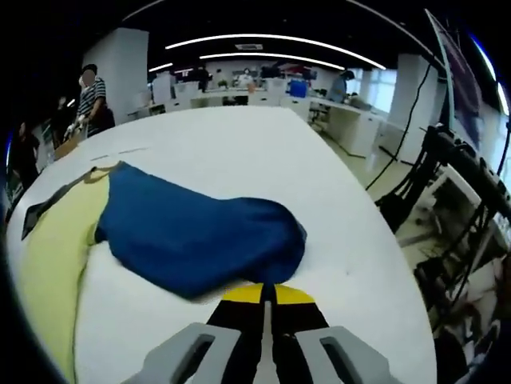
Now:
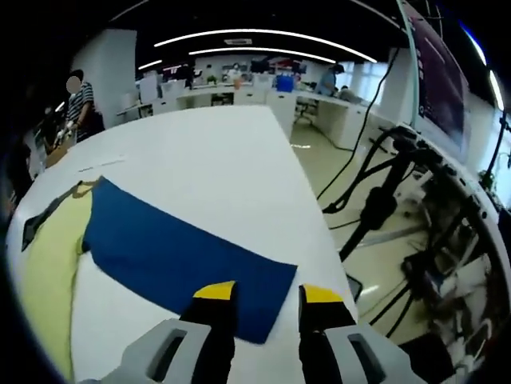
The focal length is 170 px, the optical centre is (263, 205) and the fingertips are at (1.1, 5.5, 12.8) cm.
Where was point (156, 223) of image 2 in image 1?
[184, 206]
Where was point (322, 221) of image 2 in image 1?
[374, 213]
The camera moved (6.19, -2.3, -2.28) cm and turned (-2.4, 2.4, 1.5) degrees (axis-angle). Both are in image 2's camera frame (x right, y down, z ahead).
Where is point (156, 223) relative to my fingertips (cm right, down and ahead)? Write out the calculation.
Match in image 1: (184, 206)
Lens distortion: too large to triangulate
Estimated depth ≈ 19.1 cm
Right of the camera ≈ -14.2 cm
Down from the camera ≈ 2.4 cm
Offset = (right, down, depth) - fingertips = (-14.2, 2.4, 19.1) - (1.1, 5.5, 12.8) = (-15.3, -3.1, 6.3) cm
If I closed now, would that point be between the fingertips? no
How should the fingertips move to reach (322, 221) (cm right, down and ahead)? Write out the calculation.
Match in image 1: (374, 213)
Lens distortion: too large to triangulate
Estimated depth ≈ 22.1 cm
Right of the camera ≈ 7.9 cm
Down from the camera ≈ 2.1 cm
Offset = (right, down, depth) - fingertips = (7.9, 2.1, 22.1) - (1.1, 5.5, 12.8) = (6.8, -3.4, 9.3) cm
If I closed now, would that point be between the fingertips? no
